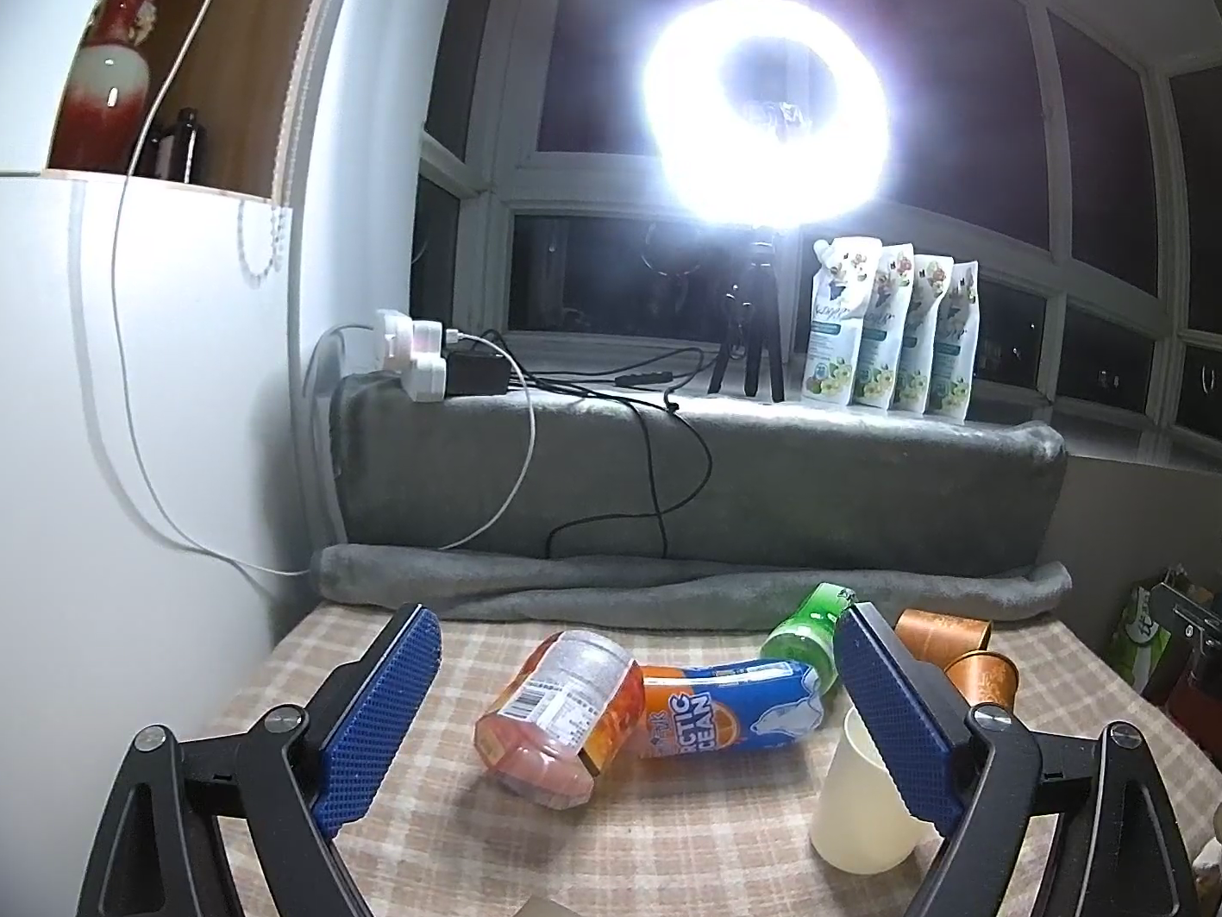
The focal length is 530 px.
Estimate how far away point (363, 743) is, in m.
0.072
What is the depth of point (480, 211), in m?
1.053
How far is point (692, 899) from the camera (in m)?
0.211
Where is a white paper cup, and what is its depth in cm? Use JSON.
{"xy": [865, 828], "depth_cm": 20.9}
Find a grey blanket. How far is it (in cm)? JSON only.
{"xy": [649, 594], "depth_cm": 46.7}
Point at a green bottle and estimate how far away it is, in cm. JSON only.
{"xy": [803, 637], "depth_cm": 36.6}
